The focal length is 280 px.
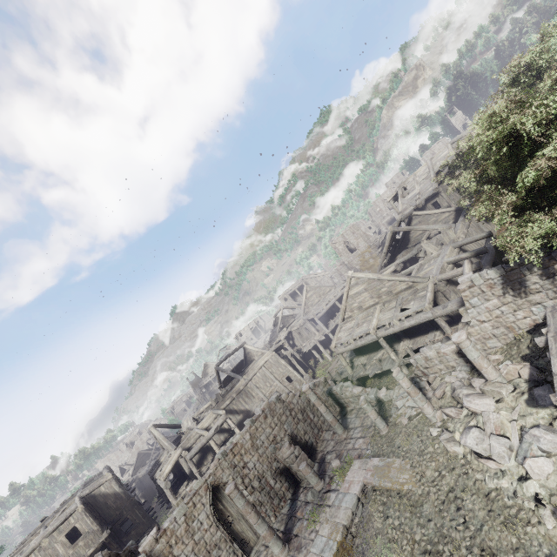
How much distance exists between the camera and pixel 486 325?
40.5ft

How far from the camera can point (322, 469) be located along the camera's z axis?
55.2 ft

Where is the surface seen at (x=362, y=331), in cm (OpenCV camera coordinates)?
(607, 381, 2014)

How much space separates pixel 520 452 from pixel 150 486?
72.8 meters

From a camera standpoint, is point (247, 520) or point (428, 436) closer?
point (428, 436)

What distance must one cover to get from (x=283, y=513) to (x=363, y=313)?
13617 millimetres

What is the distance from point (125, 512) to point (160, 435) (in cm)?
617

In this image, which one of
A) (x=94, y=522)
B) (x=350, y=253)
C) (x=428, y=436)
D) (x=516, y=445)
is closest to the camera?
(x=516, y=445)

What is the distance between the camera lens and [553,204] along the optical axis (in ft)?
31.6

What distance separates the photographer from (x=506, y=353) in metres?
11.8

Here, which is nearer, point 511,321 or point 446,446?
point 446,446

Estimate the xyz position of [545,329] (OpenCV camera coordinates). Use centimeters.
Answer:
(795, 152, 830)

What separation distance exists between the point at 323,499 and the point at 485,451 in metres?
8.84

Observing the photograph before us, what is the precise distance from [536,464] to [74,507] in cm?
2758

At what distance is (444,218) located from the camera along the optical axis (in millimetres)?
27828

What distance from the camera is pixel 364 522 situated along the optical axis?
11.9 meters

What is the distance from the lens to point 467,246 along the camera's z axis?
21.2 metres

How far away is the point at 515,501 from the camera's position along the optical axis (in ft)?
26.2

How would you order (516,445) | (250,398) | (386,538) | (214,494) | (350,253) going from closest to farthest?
(516,445)
(386,538)
(214,494)
(250,398)
(350,253)

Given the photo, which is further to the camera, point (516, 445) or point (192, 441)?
point (192, 441)

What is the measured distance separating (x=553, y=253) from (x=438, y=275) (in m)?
7.31

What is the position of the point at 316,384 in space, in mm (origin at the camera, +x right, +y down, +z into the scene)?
(2906, 8116, 21375)

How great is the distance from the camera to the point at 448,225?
23.6 meters
